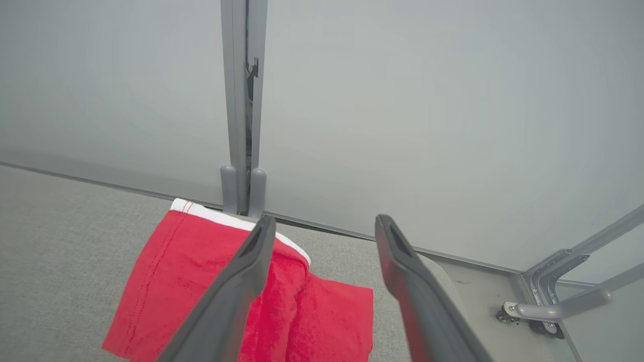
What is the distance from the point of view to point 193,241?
0.25 m

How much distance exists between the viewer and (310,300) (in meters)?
0.26

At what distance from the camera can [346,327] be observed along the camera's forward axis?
0.803 feet

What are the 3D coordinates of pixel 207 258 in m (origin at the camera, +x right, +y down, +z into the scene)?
(-0.112, 0.057, 0.239)

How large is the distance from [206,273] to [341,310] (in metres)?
0.14

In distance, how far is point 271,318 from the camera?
232 millimetres

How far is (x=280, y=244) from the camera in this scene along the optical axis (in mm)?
264

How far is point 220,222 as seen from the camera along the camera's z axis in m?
0.27

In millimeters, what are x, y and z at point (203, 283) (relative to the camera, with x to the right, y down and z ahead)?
(-110, 77, 227)

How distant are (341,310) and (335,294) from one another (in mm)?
17

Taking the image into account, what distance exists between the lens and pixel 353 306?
10.21 inches

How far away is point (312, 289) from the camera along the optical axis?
0.860ft

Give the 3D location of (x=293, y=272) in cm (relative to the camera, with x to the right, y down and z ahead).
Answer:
(-2.9, 7.4, 25.4)

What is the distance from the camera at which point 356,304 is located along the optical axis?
0.859 ft
